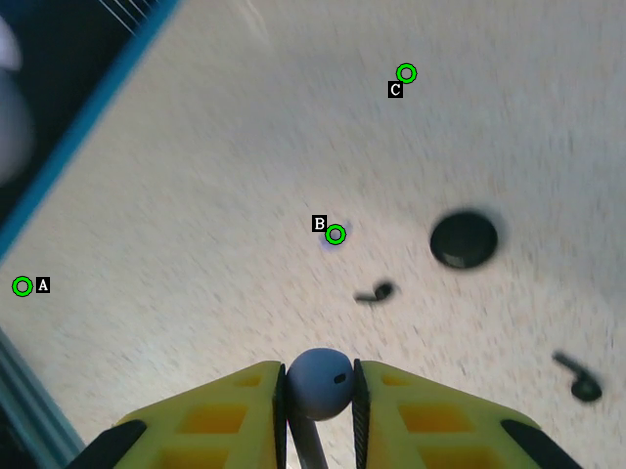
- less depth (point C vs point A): point C
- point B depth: 35.0 cm
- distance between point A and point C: 55.4 cm
